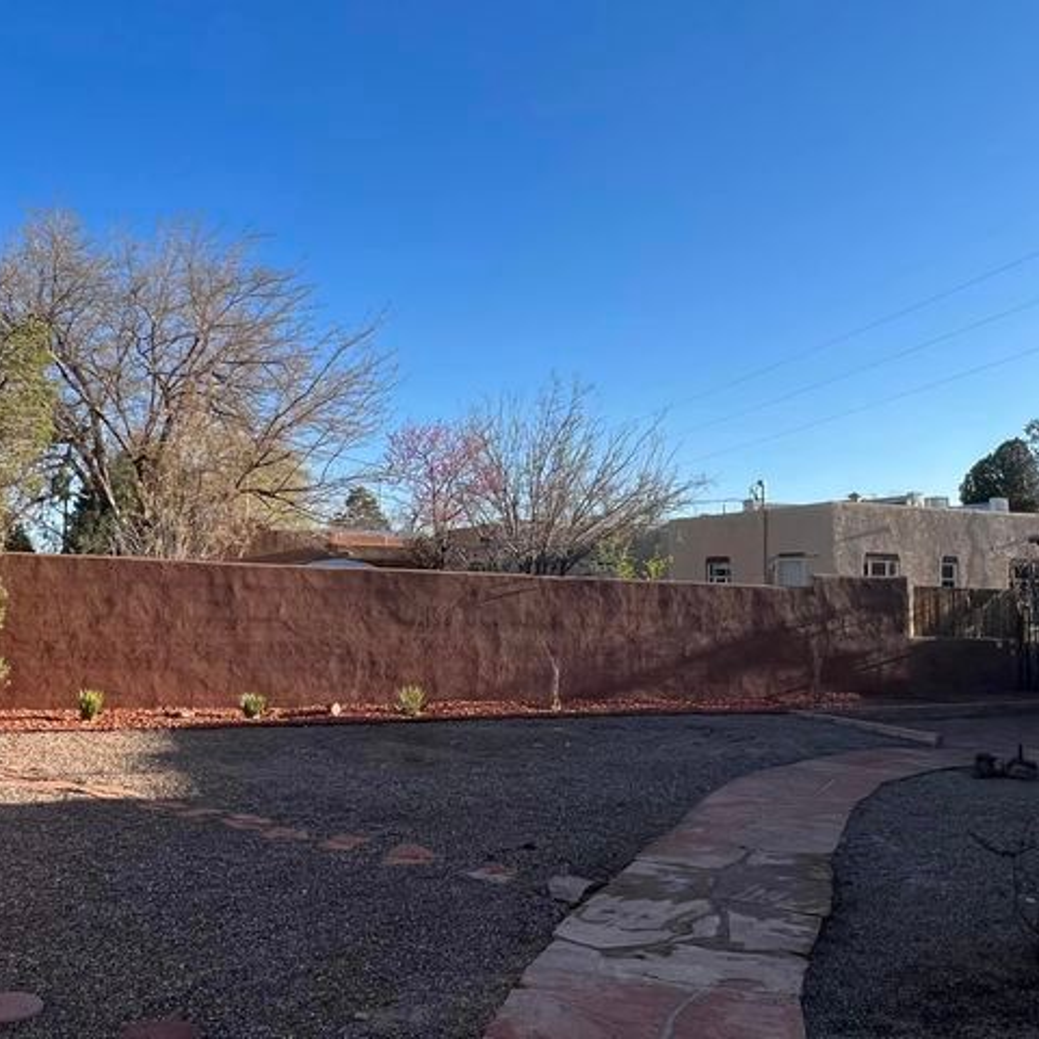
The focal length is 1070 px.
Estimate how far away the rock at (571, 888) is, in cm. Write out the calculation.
Edge pixels: (546, 882), (588, 892)
Physical span ≈ 22.3 cm
Span in the image = sqrt((588 - 546)^2 + (892 - 882)^2) = 43 px
Depth = focal length * physical span / span in the image = 1070 * 22.3 / 43 = 554.9 cm
